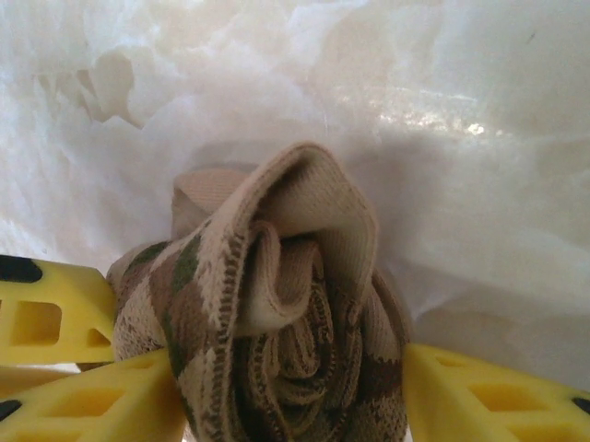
- lateral correction for the brown-tan argyle sock at (277, 322) (m): 0.004 left
